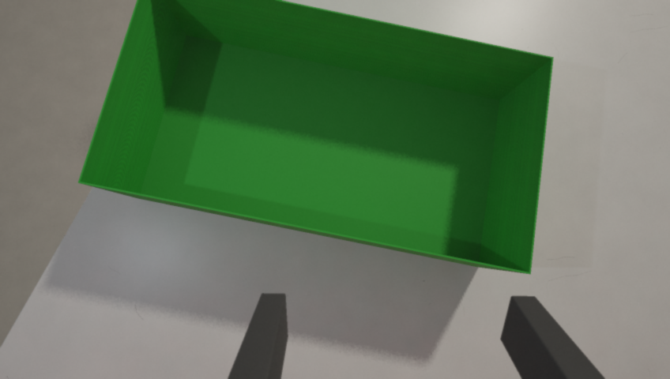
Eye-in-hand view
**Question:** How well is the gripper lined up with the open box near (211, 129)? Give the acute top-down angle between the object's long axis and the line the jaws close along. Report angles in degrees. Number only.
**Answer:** 11

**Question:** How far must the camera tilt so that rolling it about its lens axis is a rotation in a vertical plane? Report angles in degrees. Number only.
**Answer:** 81

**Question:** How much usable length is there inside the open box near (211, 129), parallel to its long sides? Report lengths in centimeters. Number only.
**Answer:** 39.6

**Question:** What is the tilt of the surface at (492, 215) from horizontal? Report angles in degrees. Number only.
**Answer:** 90

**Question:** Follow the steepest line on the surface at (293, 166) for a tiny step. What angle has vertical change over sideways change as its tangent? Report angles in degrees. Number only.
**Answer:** 0

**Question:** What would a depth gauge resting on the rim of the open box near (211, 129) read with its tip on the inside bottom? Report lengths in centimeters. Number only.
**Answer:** 10.1

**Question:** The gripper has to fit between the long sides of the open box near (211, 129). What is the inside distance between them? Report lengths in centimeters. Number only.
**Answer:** 20.6

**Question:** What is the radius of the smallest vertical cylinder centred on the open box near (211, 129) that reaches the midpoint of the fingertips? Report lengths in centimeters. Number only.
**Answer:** 13.8

